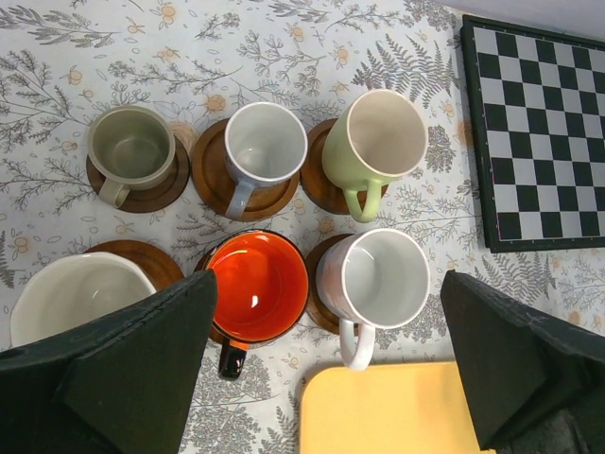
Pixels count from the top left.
| grey-brown cup pixel | (130, 144) |
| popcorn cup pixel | not in the image |
| pale green cup pixel | (381, 137) |
| est. distance the white cup located at (384, 279) to the point at (85, 43) | 378 millimetres |
